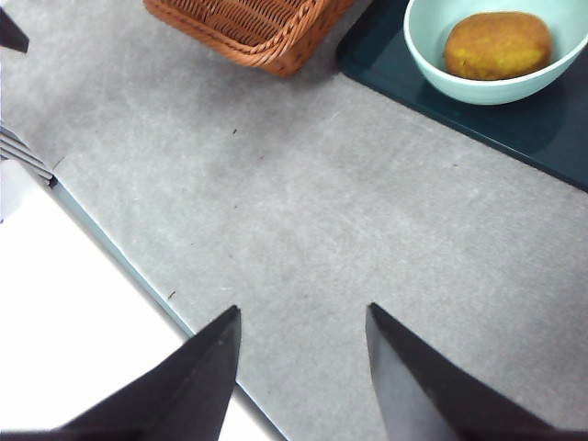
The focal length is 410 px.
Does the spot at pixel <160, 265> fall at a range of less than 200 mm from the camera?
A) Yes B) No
B) No

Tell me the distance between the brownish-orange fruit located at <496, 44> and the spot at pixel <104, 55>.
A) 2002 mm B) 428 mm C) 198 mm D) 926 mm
B) 428 mm

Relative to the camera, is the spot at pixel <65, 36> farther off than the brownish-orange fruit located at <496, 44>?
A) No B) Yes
B) Yes

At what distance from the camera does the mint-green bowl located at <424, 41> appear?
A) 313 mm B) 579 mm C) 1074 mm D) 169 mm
A) 313 mm

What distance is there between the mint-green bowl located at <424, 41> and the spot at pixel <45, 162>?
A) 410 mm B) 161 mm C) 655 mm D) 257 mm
A) 410 mm

